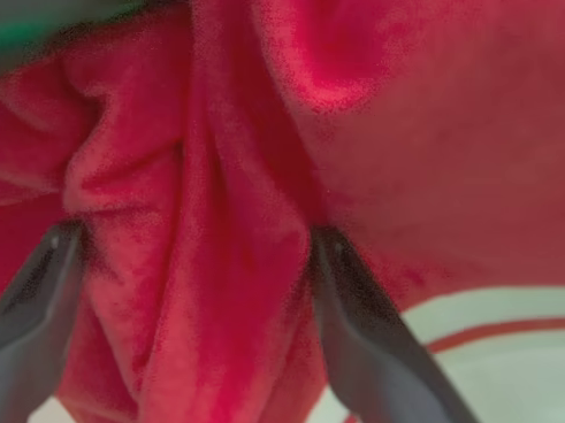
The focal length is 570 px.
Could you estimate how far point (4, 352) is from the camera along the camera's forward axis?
0.236ft

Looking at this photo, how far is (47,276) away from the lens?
86 millimetres

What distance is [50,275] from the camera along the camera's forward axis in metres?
0.09

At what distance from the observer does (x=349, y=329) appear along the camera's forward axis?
0.08m

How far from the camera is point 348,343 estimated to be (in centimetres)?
8.4

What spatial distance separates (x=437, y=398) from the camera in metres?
0.07

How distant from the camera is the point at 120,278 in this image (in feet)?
0.33

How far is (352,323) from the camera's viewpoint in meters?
0.08
